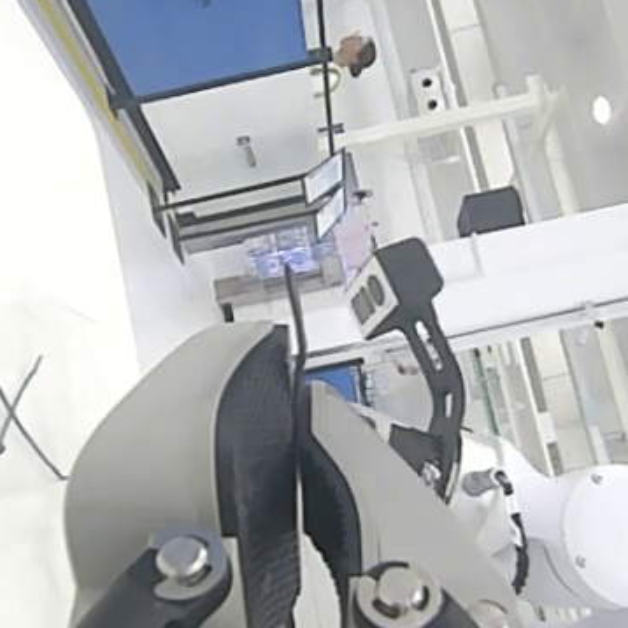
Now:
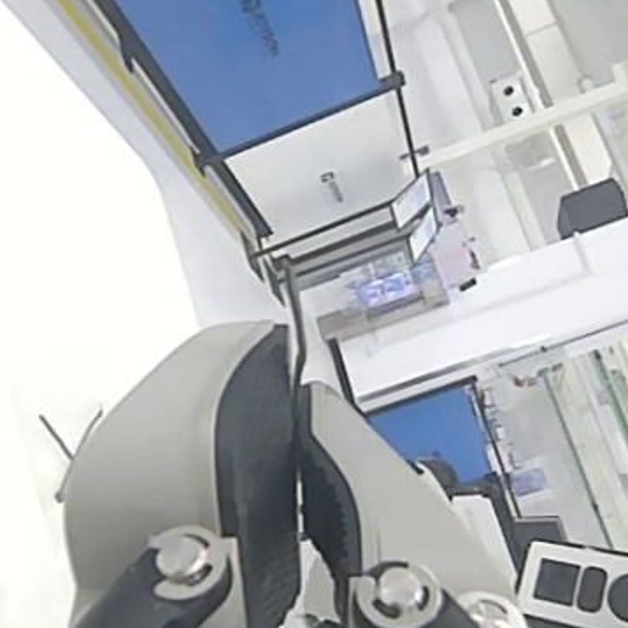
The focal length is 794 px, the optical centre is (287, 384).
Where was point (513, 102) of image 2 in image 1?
[429, 95]
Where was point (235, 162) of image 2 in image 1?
[151, 110]
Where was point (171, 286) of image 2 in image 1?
[92, 239]
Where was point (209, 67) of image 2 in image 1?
[132, 5]
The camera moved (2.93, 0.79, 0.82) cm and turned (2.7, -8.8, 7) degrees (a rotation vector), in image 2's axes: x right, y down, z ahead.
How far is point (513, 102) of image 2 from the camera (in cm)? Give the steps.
In image 1: (429, 95)
Lens distortion: small
Corrected for the turn = (429, 95) rotated by (-2.7, 8.8, -7) degrees = (520, 104)
Shift in x = 520 - 513 = 7 px, too small to triangulate
Depth ≈ 492.5 cm
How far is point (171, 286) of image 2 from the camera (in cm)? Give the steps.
In image 1: (92, 239)
Lens distortion: small
Corrected for the turn = (92, 239) rotated by (-2.7, 8.8, -7) degrees = (205, 297)
Shift in x = 205 - 171 = 34 px
Pixels from centre = 205 - 287 = -82 px
Depth = (focal length · move right - pixels from centre · move ahead) / shift = (794 · 2.93 - (-82) · 0.82) / 34 = (2326.42 - (-67.24)) / 34 = 2393.66 / 34 = 70.4 cm
